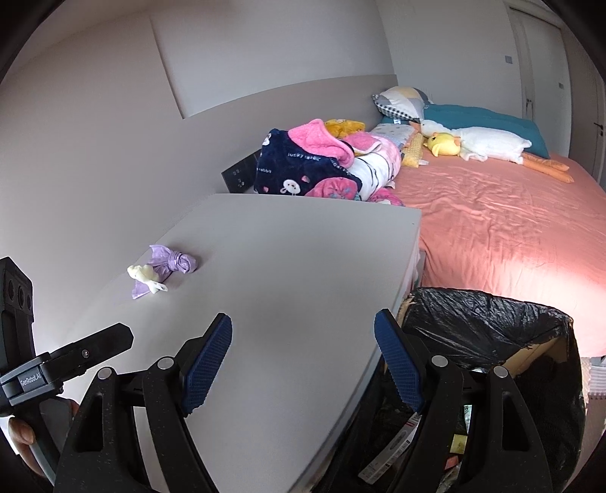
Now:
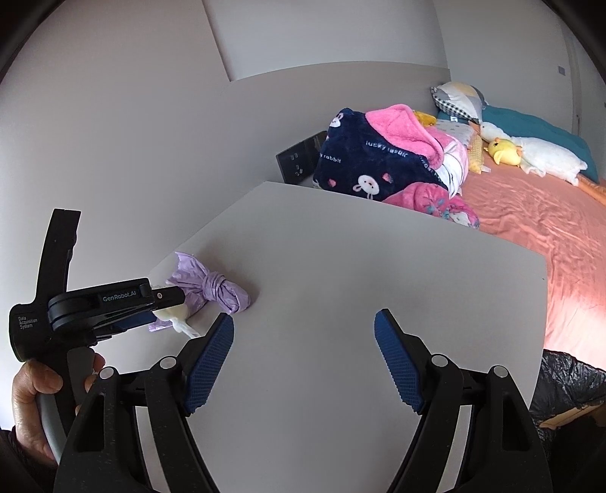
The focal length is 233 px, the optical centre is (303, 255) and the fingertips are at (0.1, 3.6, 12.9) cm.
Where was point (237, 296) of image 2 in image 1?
[189, 260]
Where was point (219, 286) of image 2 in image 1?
[178, 258]
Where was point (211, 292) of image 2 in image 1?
[173, 263]
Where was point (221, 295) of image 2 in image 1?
[179, 262]
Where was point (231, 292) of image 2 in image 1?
[186, 259]
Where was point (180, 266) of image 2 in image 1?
[153, 256]
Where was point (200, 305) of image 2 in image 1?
[167, 273]
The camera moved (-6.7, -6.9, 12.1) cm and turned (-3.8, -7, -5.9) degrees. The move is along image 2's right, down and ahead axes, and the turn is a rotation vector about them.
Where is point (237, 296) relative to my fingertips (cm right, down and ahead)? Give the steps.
Match in image 1: (189, 260)
Lens distortion: small
Without the rotation = (189, 260) rotated by (3.8, 7, 5.9) degrees = (223, 235)
Shift in y = 235 - 296 = -61 px
Pixels from centre = 235 - 255 = -20 px
Depth = (focal length * move down - pixels from centre * move ahead) / shift = (233 * (-6.9) - (-20) * 12.1) / (-61) = (-1607.7 - (-242)) / (-61) = -1365.7 / (-61) = 22.4 cm
Right of the camera ~ -6.7 cm
Down from the camera ~ 4.1 cm
From the fingertips = (right, down, depth) - fingertips = (-6.7, 4.1, 22.4) - (0.1, 3.6, 12.9) = (-6.8, 0.5, 9.5) cm
Would closing now pinch that exact spot? no
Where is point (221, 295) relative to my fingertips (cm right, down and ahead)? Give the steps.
Match in image 1: (179, 262)
Lens distortion: significant, but it mostly cancels in the depth
Without the rotation = (179, 262) rotated by (3.8, 7, 5.9) degrees = (214, 236)
Shift in y = 236 - 295 = -59 px
Pixels from centre = 236 - 255 = -19 px
Depth = (focal length * move down - pixels from centre * move ahead) / shift = (233 * (-6.9) - (-19) * 12.1) / (-59) = (-1607.7 - (-229.9)) / (-59) = -1377.8 / (-59) = 23.4 cm
Right of the camera ~ -8.7 cm
Down from the camera ~ 4.3 cm
From the fingertips = (right, down, depth) - fingertips = (-8.7, 4.3, 23.4) - (0.1, 3.6, 12.9) = (-8.8, 0.7, 10.5) cm
Would closing now pinch that exact spot? no
